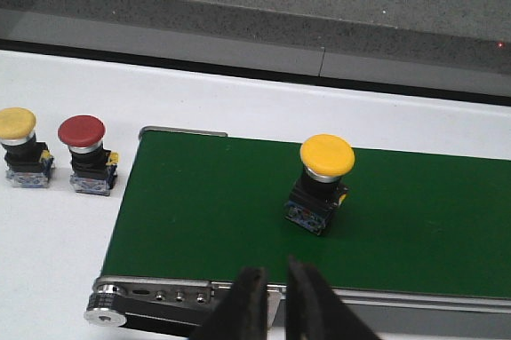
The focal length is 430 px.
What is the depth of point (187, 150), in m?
0.39
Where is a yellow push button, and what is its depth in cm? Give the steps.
Location: (326, 154)
Edge pixels: (300, 155), (354, 155)
Size in the image = 354 - 300 = 54 px
Actual size: about 3.7 cm
Depth = focal length * actual size / size in the image = 430 * 3.7 / 54 = 29.5 cm
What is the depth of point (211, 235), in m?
0.34
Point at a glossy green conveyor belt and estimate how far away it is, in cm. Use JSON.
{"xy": [429, 224], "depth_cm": 36.7}
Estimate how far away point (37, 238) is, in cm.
39.2
